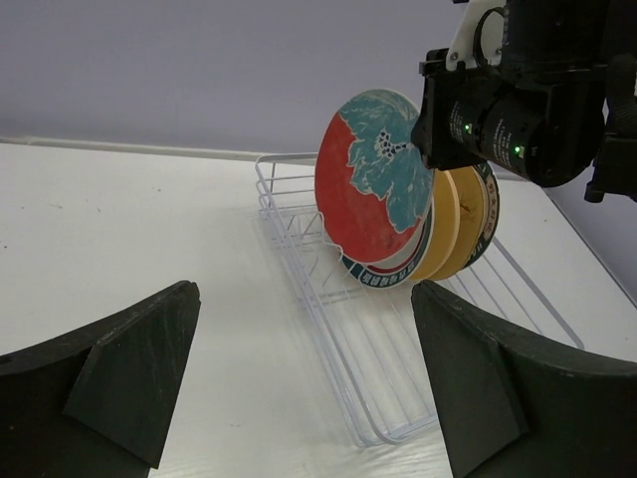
I'm wondering how far the teal-and-red floral plate at pixel 370,179 is from the dish rack at pixel 397,433. Answer: Approx. 0.303 metres
I'm wondering how far the point at 448,419 is from the point at 441,294. Answer: Approx. 0.037 metres
I'm wondering how far the point at 607,318 is from the white teal-red-rimmed plate at pixel 385,278. Answer: Approx. 0.444 metres
I'm wondering how far the point at 584,120 is from the point at 514,421. Answer: Approx. 0.214 metres
I'm wondering how far the point at 16,154 is from the point at 66,374. Answer: Approx. 0.671 metres
